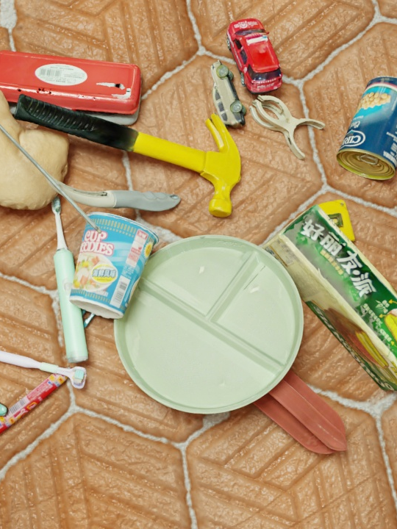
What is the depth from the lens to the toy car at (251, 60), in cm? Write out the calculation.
Edges: (240, 19), (268, 91)
Physical size parallel to the image plane ~ 10.2 cm
Size in pixels = sqrt((268 - 240)**2 + (91 - 19)**2) = 77 px
Focal length ~ 670 px
Depth = focal length * physical size / size in pixels = 670 * 10.2 / 77 = 88.8 cm
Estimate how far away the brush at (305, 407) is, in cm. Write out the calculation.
Edges: (275, 386), (344, 450)
Physical size parallel to the image plane ~ 11.5 cm
Size in pixels = sqrt((344 - 275)**2 + (450 - 386)**2) = 94 px
Depth = focal length * physical size / size in pixels = 670 * 11.5 / 94 = 82.0 cm
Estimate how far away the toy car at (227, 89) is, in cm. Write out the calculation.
Edges: (214, 62), (237, 127)
Physical size parallel to the image plane ~ 9.1 cm
Size in pixels = sqrt((237 - 214)**2 + (127 - 62)**2) = 69 px
Depth = focal length * physical size / size in pixels = 670 * 9.1 / 69 = 88.4 cm
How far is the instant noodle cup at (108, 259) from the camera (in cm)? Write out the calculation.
Edges: (126, 218), (93, 314)
Physical size parallel to the image plane ~ 12.5 cm
Size in pixels = sqrt((126 - 93)**2 + (314 - 218)**2) = 102 px
Depth = focal length * physical size / size in pixels = 670 * 12.5 / 102 = 82.1 cm
